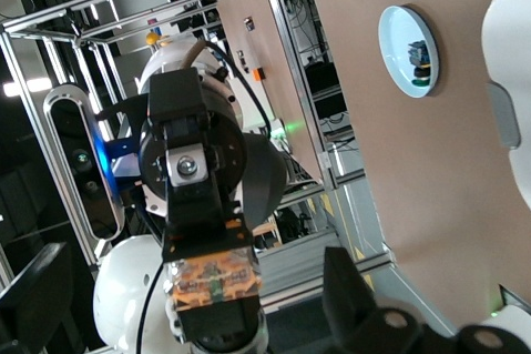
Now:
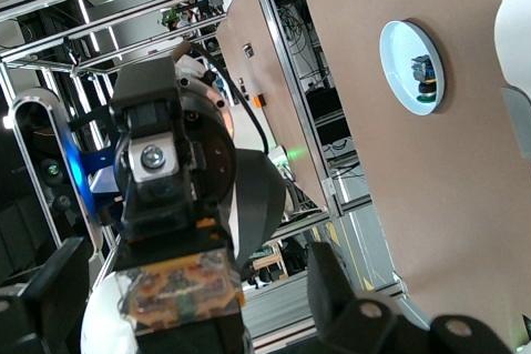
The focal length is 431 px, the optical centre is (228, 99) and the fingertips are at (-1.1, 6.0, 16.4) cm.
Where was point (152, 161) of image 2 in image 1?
[186, 169]
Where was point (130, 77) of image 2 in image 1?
[162, 90]
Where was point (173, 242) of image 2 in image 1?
[207, 239]
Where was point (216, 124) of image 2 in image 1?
[230, 122]
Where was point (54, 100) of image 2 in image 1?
[83, 95]
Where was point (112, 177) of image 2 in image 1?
[134, 164]
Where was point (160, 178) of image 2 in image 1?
[193, 183]
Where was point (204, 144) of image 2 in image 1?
[222, 144]
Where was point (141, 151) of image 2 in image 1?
[177, 161]
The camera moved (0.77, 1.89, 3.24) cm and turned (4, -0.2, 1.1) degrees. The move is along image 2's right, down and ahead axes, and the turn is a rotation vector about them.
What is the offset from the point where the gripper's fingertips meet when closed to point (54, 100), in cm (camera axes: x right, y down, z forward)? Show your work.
Same point in image 1: (83, 95)
Lens distortion: small
Corrected for the turn = (83, 95) rotated by (-4, 0.2, -1.1) degrees = (85, 128)
Shift in x = 85 − 54 = 31 px
Pixels from centre = 85 − 228 = -143 px
Depth = (focal length × move right − pixels from centre × move ahead) / shift = (431 × 0.77 − (-143) × 3.24) / 31 = (331.87 − (-463.32)) / 31 = 795.19 / 31 = 25.7 cm
Right of the camera = (x − centre x) × depth / focal length = (54 − 228) × 25.7 / 431 = -10.4 cm
Down from the camera = (y − centre y) × depth / focal length = (100 − 99) × 25.7 / 431 = 0.1 cm
From the fingertips = (right, down, depth) − fingertips = (-10.4, 0.1, 25.7) − (-1.1, 6.0, 16.4) = (-9.3, -5.9, 9.3) cm
Is that point where the fingertips would close? no
